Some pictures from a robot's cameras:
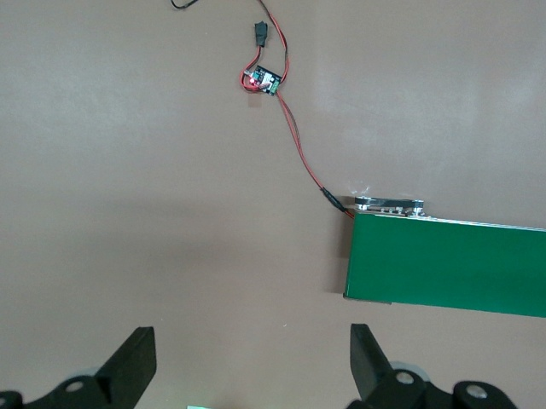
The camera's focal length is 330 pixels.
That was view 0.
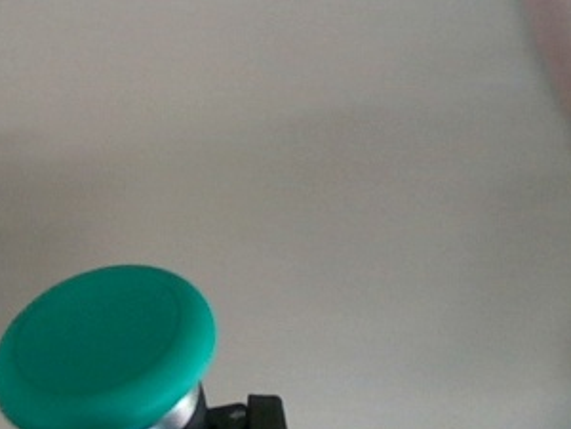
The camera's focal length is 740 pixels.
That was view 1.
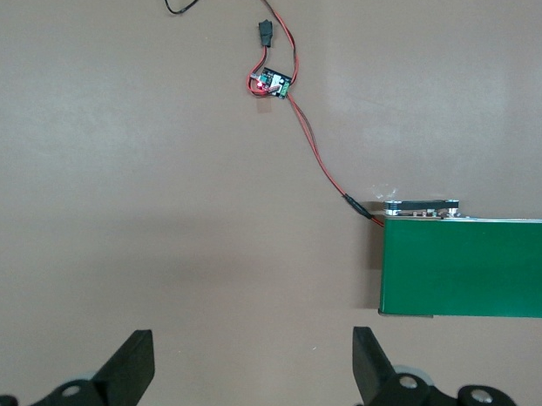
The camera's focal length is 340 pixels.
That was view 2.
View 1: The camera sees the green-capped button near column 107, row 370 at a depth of 12.3 cm.
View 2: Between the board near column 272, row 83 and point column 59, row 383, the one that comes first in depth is the board near column 272, row 83.
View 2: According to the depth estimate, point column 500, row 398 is 9.2 cm from the camera.
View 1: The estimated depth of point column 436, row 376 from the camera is 32.9 cm.
